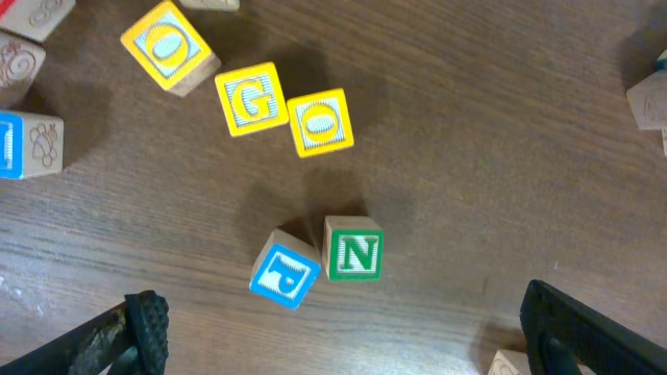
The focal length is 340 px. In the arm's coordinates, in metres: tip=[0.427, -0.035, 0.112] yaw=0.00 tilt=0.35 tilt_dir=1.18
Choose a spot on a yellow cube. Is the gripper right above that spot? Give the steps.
Yellow cube: pixel (320, 124)
Going straight down, the gripper lands at: (305, 216)
Offset right in the picture ≈ 0.006 m
Offset up in the picture ≈ 0.056 m
Picture right, in the arm's axes = (cos(yaw), sin(yaw)) = (cos(0.00), sin(0.00)) = (1.000, 0.000)
Picture up, in the arm's axes = (-sin(yaw), cos(yaw)) = (0.000, 1.000)
Move = offset right × picture right + offset up × picture up = 0.006 × (1.000, 0.000) + 0.056 × (0.000, 1.000) = (0.006, 0.056) m
Target = tip + move = (0.427, -0.035) + (0.006, 0.056) = (0.433, 0.021) m
Length of the move = √(0.006² + 0.056²) = 0.056 m
Lined up (within 0.02 m)? 0.056 ≥ 0.02, so no
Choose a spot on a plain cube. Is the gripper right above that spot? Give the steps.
Plain cube: pixel (31, 17)
Going straight down, the gripper lands at: (305, 216)
Offset right in the picture ≈ -0.132 m
Offset up in the picture ≈ 0.104 m
Picture right, in the arm's axes = (cos(yaw), sin(yaw)) = (cos(0.00), sin(0.00)) = (1.000, 0.000)
Picture up, in the arm's axes = (-sin(yaw), cos(yaw)) = (0.000, 1.000)
Move = offset right × picture right + offset up × picture up = -0.132 × (1.000, 0.000) + 0.104 × (0.000, 1.000) = (-0.132, 0.104) m
Target = tip + move = (0.427, -0.035) + (-0.132, 0.104) = (0.295, 0.069) m
Length of the move = √((-0.132)² + 0.104²) = 0.168 m
Lined up (within 0.02 m)? 0.168 ≥ 0.02, so no
